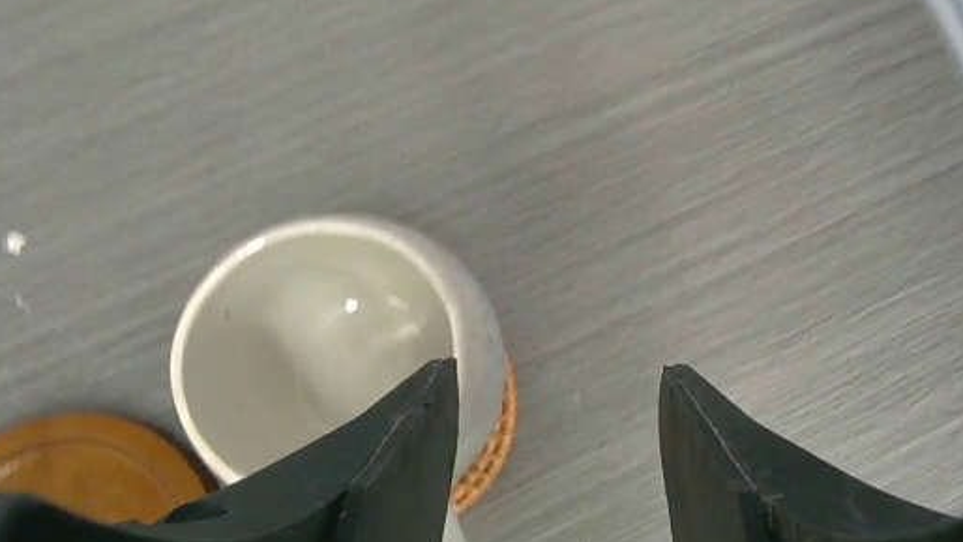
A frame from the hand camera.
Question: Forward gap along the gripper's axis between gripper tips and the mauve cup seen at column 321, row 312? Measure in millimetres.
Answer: ~91 millimetres

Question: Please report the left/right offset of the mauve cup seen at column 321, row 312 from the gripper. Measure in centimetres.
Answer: Left: 9.1 centimetres

